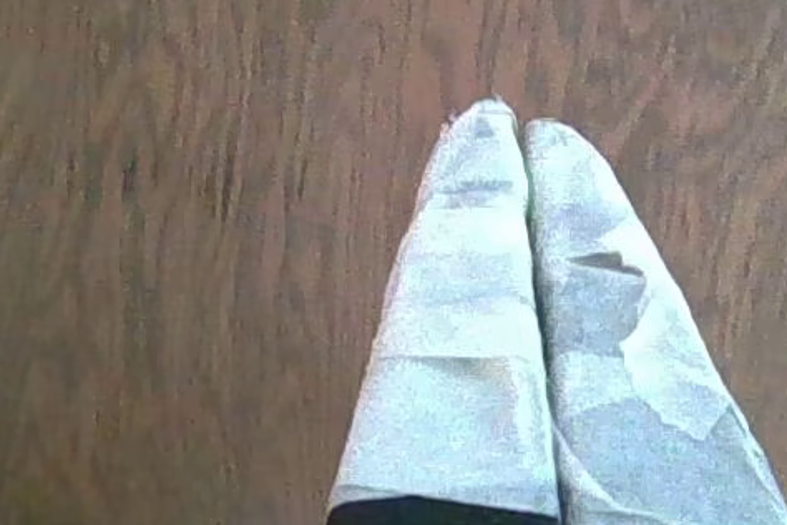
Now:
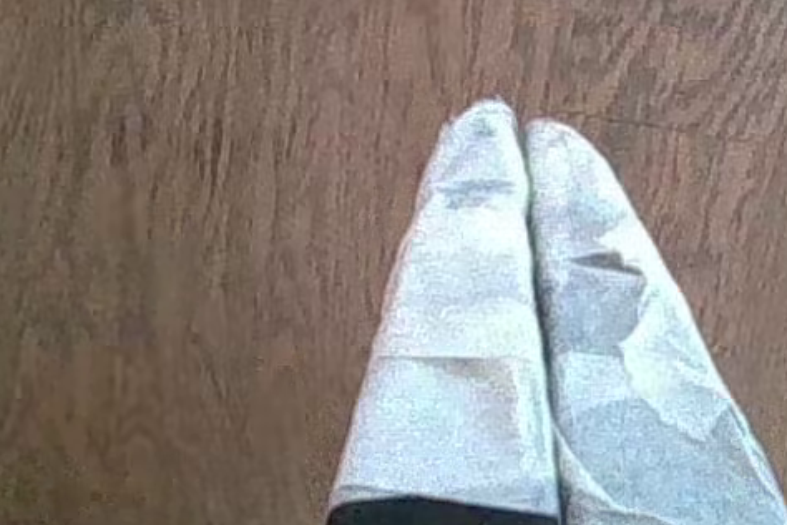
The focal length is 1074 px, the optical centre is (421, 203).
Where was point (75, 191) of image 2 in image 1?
[85, 223]
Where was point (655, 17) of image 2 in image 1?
[668, 65]
